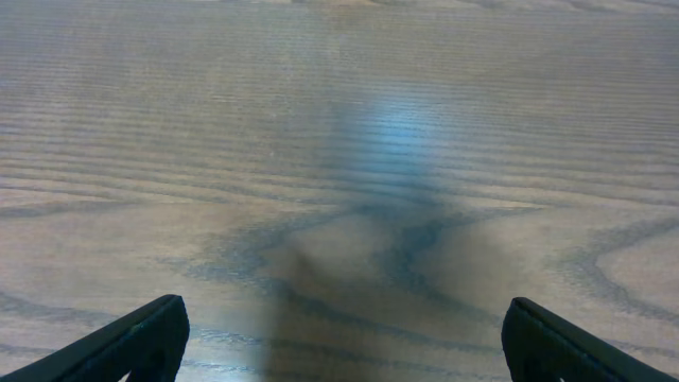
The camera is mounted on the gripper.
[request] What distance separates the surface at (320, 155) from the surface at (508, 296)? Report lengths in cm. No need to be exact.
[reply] About 14 cm
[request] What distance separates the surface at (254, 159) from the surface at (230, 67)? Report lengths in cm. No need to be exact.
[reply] About 8 cm
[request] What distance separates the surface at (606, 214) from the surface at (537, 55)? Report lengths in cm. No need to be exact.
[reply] About 13 cm
